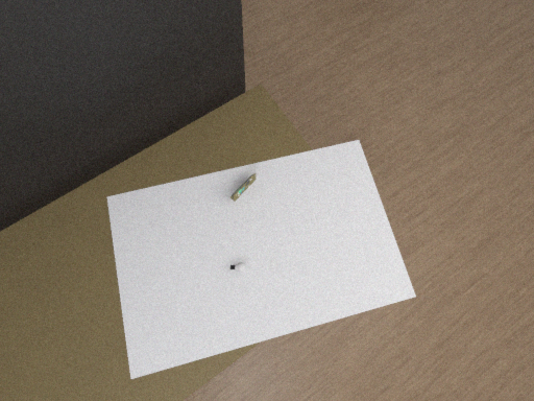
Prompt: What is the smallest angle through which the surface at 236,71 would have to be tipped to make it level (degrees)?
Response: 90

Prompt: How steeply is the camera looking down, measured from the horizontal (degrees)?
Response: 75

